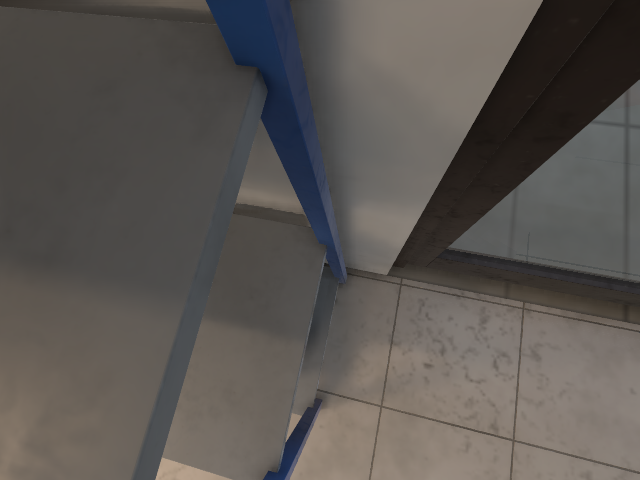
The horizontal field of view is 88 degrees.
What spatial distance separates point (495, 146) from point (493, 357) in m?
1.028

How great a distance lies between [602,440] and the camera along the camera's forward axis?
1.101 metres

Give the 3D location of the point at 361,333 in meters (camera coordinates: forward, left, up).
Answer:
(1.270, -0.159, -0.358)

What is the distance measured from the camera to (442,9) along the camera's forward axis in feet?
0.739

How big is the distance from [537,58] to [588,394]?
1.315 m

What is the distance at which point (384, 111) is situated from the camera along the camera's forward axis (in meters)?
0.343

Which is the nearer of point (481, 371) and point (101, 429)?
point (101, 429)

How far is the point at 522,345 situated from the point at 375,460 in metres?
0.665

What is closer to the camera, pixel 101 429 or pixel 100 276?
pixel 101 429

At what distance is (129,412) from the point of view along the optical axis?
17.3 centimetres

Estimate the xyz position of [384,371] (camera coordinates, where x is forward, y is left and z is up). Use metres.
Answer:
(1.227, -0.239, -0.487)

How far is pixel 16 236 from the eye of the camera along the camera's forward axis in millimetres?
208

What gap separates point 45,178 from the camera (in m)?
0.216

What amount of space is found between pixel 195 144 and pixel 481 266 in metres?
1.090

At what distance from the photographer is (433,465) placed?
3.727ft

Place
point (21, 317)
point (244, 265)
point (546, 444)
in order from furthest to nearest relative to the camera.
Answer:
point (546, 444)
point (244, 265)
point (21, 317)

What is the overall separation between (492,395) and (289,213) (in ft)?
3.265

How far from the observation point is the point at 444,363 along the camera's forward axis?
121.2 cm

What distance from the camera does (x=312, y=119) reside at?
31.5 centimetres

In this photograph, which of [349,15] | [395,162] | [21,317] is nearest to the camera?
[21,317]

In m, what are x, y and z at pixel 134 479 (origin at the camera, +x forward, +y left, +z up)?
(0.166, 0.093, -0.120)

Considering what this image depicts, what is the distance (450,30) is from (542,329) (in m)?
1.292
